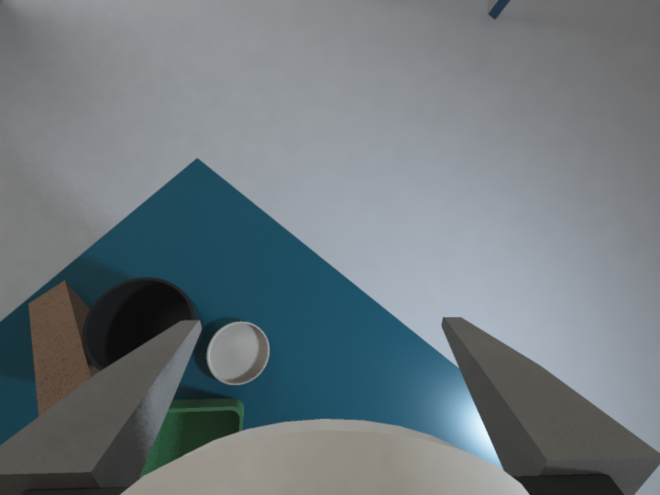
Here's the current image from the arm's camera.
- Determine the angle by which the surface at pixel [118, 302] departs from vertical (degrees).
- 3°
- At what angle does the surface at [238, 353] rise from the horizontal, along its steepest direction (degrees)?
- 0°
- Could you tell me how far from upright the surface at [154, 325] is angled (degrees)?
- 90°
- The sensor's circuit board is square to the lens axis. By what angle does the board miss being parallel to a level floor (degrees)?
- 22°
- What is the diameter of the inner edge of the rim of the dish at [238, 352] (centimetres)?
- 7.4 centimeters
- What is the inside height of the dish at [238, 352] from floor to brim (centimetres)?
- 0.9 centimeters
